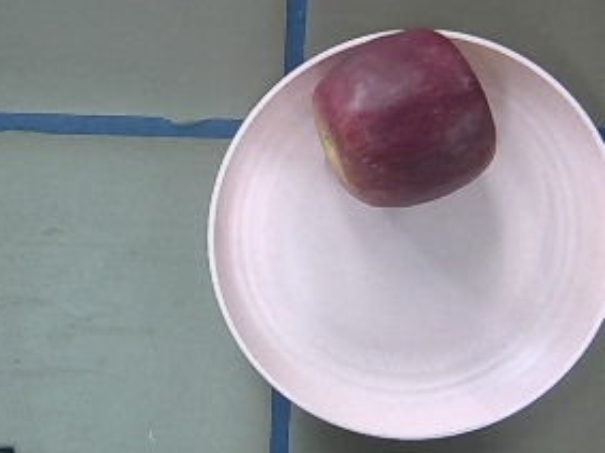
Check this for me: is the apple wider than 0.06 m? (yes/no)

Yes

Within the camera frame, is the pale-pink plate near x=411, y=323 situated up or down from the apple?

Down

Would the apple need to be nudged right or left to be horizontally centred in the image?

Left

